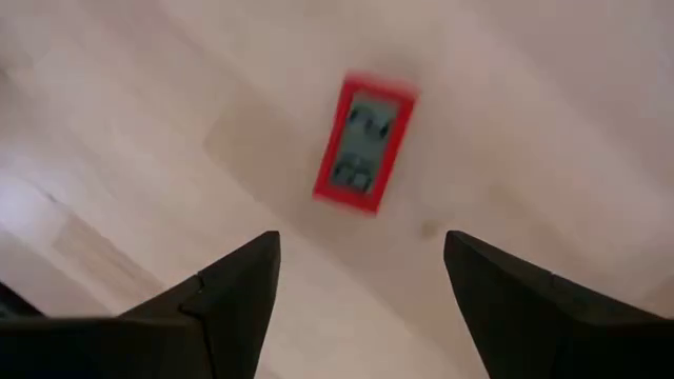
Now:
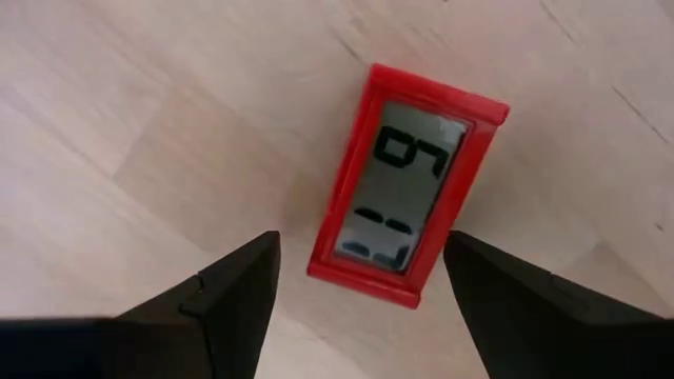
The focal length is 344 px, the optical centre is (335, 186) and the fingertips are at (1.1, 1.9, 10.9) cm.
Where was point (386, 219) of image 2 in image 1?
[355, 165]
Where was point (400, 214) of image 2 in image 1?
[363, 161]
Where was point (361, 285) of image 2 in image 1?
[343, 204]
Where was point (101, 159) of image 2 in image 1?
[192, 135]
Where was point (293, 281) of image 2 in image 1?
[303, 206]
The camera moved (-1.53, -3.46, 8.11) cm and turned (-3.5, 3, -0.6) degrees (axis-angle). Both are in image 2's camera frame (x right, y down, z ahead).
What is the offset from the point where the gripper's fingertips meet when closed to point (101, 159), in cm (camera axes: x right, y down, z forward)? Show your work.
Same point in image 1: (192, 135)
Lens distortion: small
Without the rotation = (192, 135) rotated by (3.5, -3, 0.6) degrees = (169, 110)
Disparity in x = 169 − 101 = 68 px
Pixels from centre = 169 − 335 = -166 px
Depth = (focal length × move right − pixels from centre × move ahead) ÷ disparity = (344 × (-1.53) − (-166) × 8.11) ÷ 68 = (-526.32 − (-1346.26)) ÷ 68 = 819.94 ÷ 68 = 12.1 cm
Right of the camera = (x − centre x) × depth ÷ focal length = (101 − 335) × 12.1 ÷ 344 = -8.2 cm
Down from the camera = (y − centre y) × depth ÷ focal length = (159 − 186) × 12.1 ÷ 344 = -0.9 cm
From the fingertips = (right, down, depth) − fingertips = (-8.2, -0.9, 12.1) − (1.1, 1.9, 10.9) = (-9.3, -2.8, 1.2) cm
Between the fingers? no
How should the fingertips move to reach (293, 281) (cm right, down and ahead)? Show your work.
Same point in image 1: (303, 206)
Lens distortion: small
Without the rotation = (303, 206) rotated by (3.5, -3, 0.6) degrees = (285, 185)
Disparity in y = 185 − 281 = -96 px
Pixels from centre = 185 − 186 = -1 px
Depth = (focal length × move down − pixels from centre × move ahead) ÷ disparity = (344 × (-3.46) − (-1) × 8.11) ÷ (-96) = (-1190.24 − (-8.11)) ÷ (-96) = -1182.13 ÷ (-96) = 12.3 cm
Right of the camera = (x − centre x) × depth ÷ focal length = (293 − 335) × 12.3 ÷ 344 = -1.5 cm
Down from the camera = (y − centre y) × depth ÷ focal length = (281 − 186) × 12.3 ÷ 344 = 3.4 cm
From the fingertips = (right, down, depth) − fingertips = (-1.5, 3.4, 12.3) − (1.1, 1.9, 10.9) = (-2.6, 1.5, 1.4) cm
Between the fingers? no
